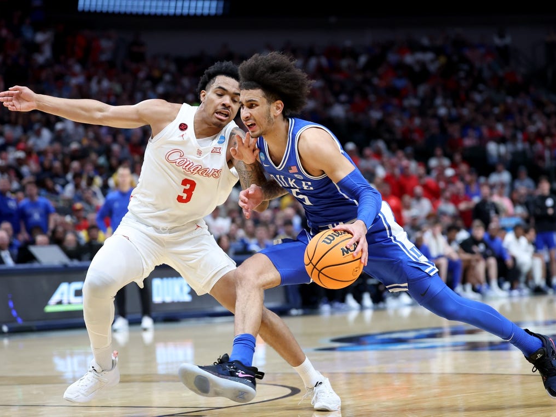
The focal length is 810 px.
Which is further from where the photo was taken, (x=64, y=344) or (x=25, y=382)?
(x=64, y=344)

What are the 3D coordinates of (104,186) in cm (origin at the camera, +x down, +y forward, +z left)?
(-41, 1477, 317)

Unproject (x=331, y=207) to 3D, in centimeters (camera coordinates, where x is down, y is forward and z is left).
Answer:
(-1, 479, -32)

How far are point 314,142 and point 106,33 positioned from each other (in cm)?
2043

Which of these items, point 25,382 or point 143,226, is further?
point 25,382

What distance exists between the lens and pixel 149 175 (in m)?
5.19

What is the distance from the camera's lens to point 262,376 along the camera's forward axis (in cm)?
414

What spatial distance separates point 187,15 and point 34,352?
1831cm

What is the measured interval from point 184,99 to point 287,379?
16556 mm

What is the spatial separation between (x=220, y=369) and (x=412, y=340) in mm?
4714

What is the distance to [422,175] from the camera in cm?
1795

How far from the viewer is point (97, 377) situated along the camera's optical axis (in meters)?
4.95

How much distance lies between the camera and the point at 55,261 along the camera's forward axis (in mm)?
11365

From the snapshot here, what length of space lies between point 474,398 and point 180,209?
83.7 inches

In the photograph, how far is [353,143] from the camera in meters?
21.4

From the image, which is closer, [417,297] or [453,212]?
[417,297]

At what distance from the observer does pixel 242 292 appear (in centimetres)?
442

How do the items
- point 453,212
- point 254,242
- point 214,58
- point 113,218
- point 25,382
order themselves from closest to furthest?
point 25,382, point 113,218, point 254,242, point 453,212, point 214,58

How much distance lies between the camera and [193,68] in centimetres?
2378

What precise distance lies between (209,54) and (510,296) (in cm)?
1344

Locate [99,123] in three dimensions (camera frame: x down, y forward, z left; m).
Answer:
(-0.52, 4.96, 1.10)

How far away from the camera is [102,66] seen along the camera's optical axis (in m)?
21.7

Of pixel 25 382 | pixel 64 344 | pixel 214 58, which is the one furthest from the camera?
pixel 214 58
